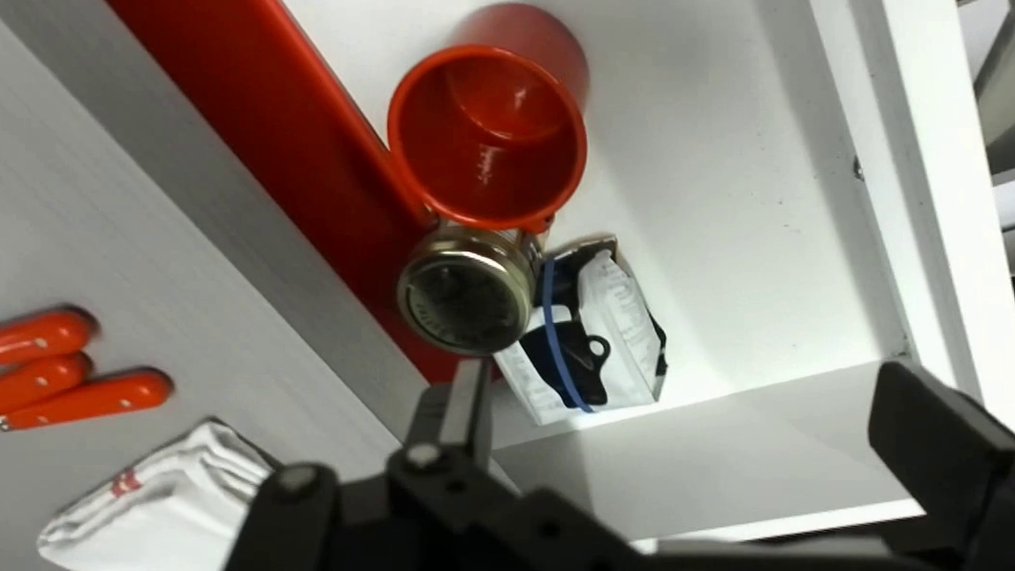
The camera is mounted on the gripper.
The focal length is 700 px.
Jaw opening for the lidded jar? A rough figure will do. -> 72 mm
how far apart the packet at pixel (626, 333) and the lidded jar at pixel (464, 296)
A rough figure will do. -> 104 mm
Camera distance of the lidded jar? A rough figure will do. -> 370 mm
